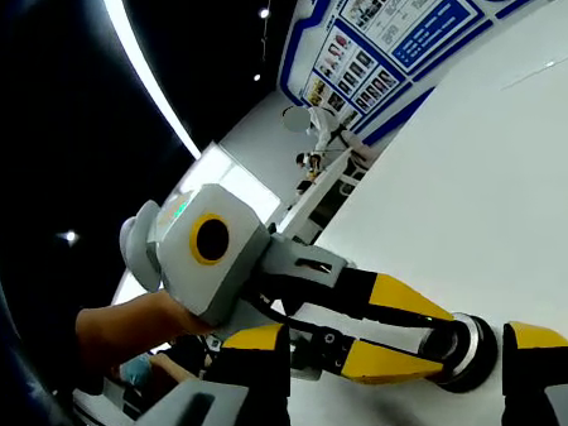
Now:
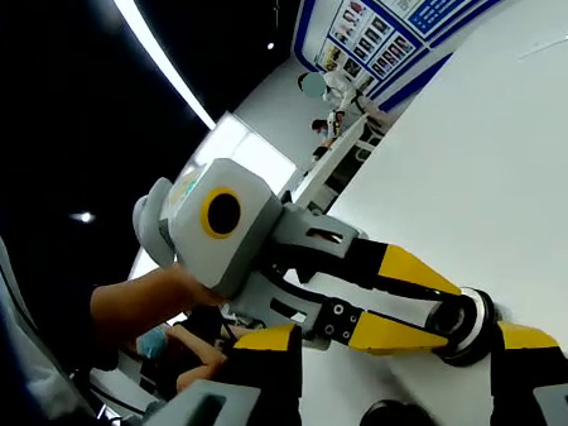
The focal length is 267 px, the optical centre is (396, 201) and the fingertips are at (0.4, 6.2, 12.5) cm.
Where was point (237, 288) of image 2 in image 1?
[225, 317]
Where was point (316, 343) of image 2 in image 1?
[306, 372]
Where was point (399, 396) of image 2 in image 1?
[394, 424]
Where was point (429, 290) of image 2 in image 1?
[421, 316]
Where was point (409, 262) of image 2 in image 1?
[400, 290]
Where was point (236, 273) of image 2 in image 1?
[224, 301]
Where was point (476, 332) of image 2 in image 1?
[471, 356]
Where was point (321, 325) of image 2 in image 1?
[311, 354]
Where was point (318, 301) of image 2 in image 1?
[308, 330]
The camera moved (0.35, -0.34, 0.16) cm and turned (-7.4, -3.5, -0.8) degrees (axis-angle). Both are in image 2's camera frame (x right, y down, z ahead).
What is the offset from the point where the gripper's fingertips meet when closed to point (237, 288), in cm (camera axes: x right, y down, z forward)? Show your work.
In image 1: (225, 317)
Lens distortion: too large to triangulate
Estimated depth ≈ 14.6 cm
Right of the camera ≈ -10.4 cm
Down from the camera ≈ 5.7 cm
Offset = (right, down, depth) - fingertips = (-10.4, 5.7, 14.6) - (0.4, 6.2, 12.5) = (-10.8, -0.5, 2.1) cm
Between the fingers? no
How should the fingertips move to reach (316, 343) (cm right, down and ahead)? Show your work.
In image 1: (306, 372)
Lens distortion: too large to triangulate
Estimated depth ≈ 13.3 cm
Right of the camera ≈ -4.6 cm
Down from the camera ≈ 8.1 cm
Offset = (right, down, depth) - fingertips = (-4.6, 8.1, 13.3) - (0.4, 6.2, 12.5) = (-5.0, 1.9, 0.8) cm
Between the fingers? no
